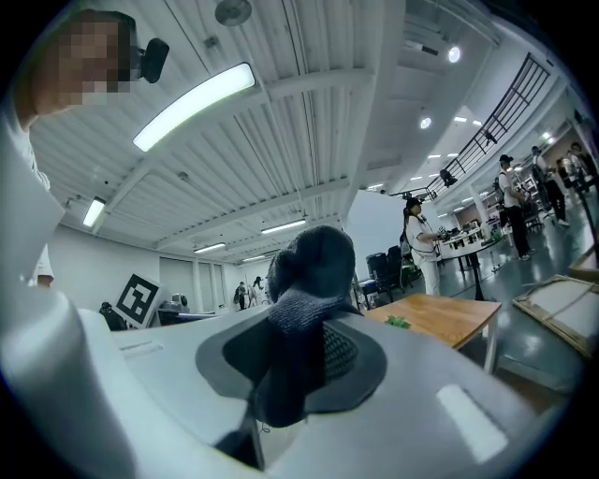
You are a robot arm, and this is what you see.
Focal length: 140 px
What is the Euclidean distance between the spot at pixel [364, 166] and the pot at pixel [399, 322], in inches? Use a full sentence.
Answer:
The actual distance between the spot at pixel [364, 166] and the pot at pixel [399, 322] is close to 88.1 inches.
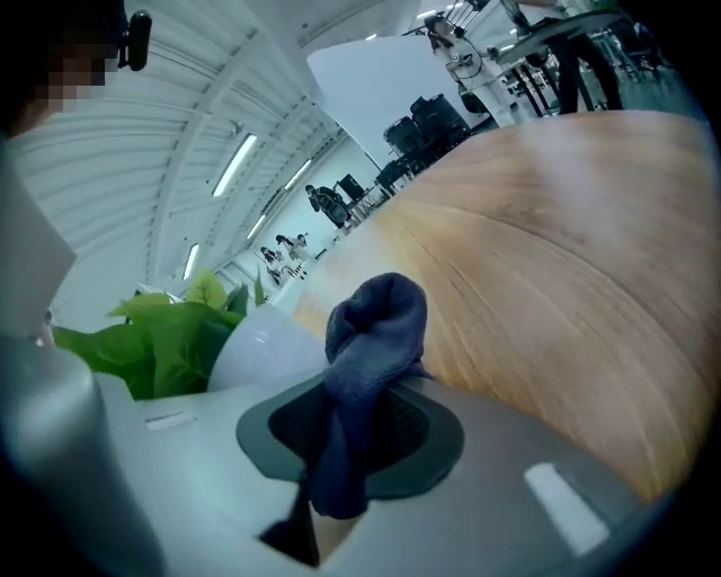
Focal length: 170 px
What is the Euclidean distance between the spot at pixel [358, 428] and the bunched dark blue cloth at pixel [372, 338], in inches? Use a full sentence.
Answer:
The actual distance between the spot at pixel [358, 428] and the bunched dark blue cloth at pixel [372, 338] is close to 2.0 inches.
